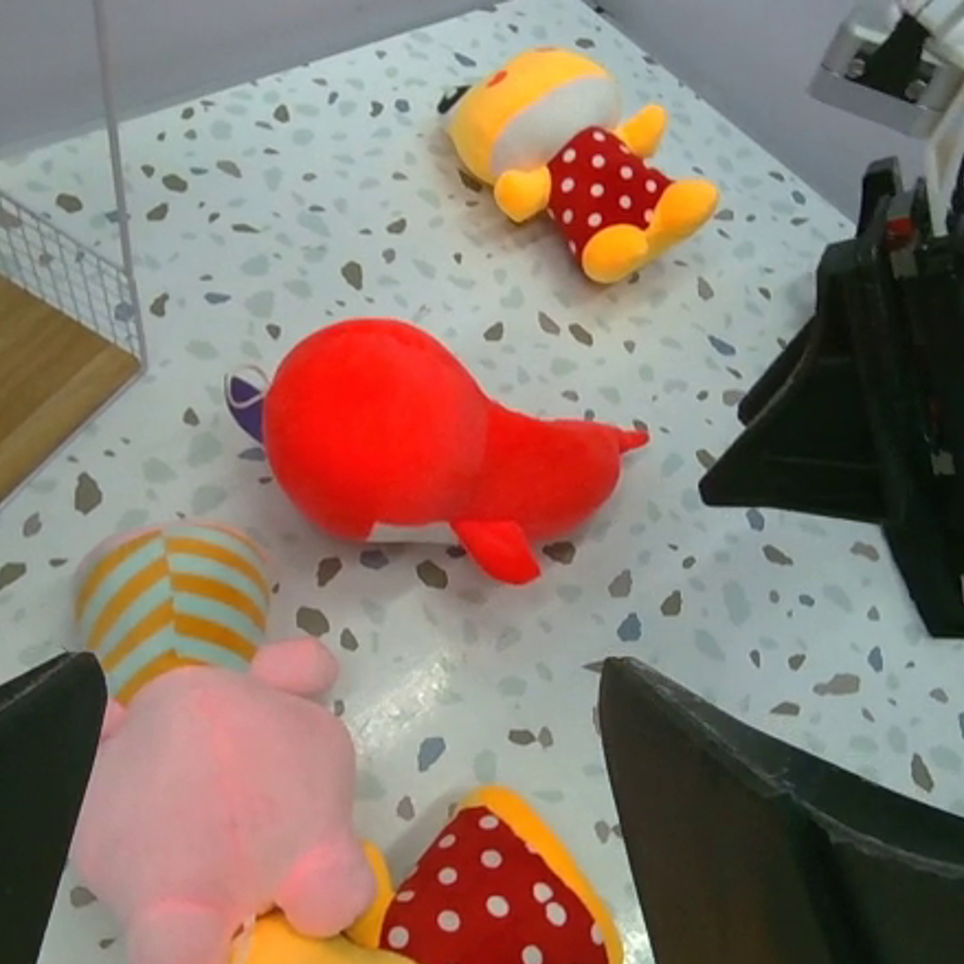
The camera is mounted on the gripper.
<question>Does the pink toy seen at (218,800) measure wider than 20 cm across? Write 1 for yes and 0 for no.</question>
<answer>0</answer>
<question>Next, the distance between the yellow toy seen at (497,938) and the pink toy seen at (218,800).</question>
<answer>11.5 cm</answer>
